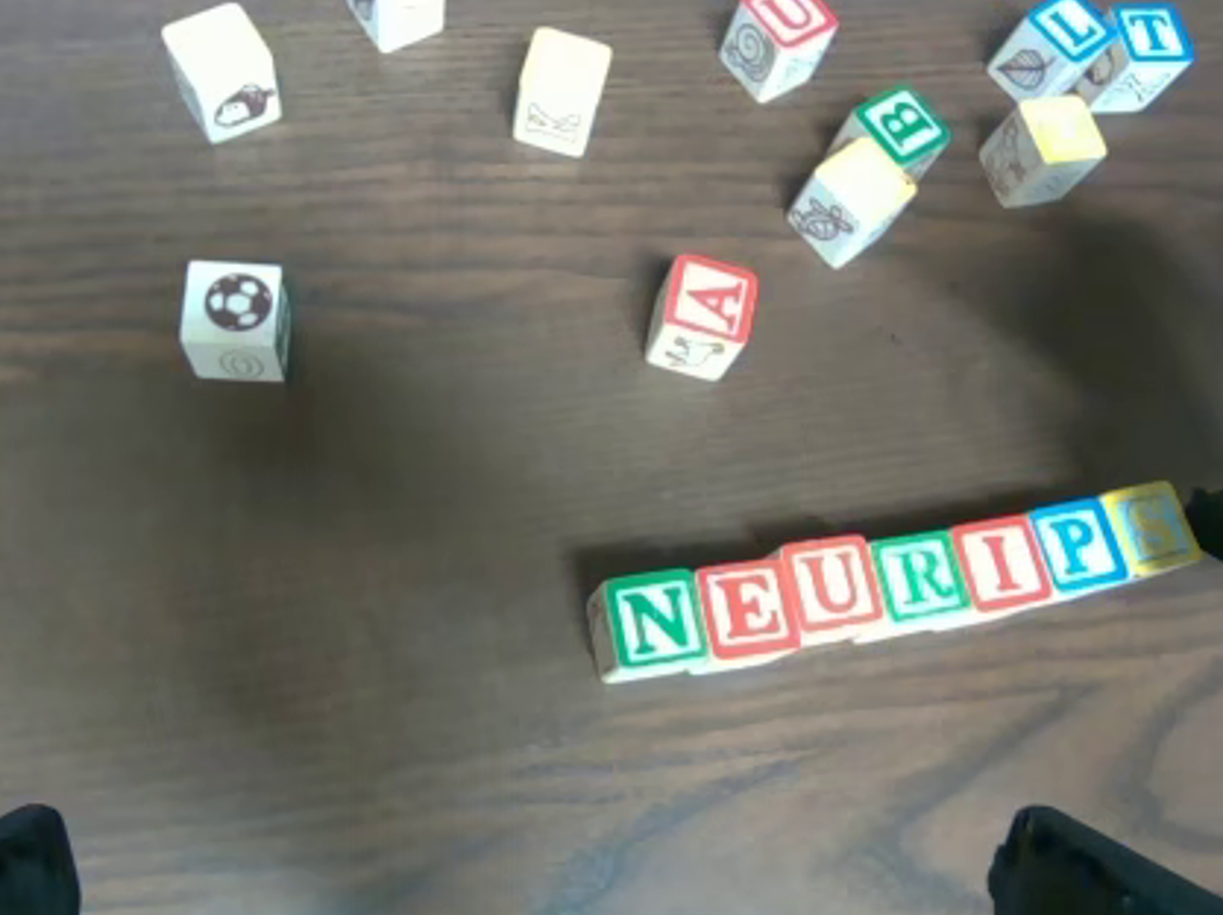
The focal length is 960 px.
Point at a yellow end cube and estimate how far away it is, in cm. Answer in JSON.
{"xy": [1157, 526], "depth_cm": 32.7}
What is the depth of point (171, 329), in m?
0.337
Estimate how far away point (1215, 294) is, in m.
0.398
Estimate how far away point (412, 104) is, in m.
0.377
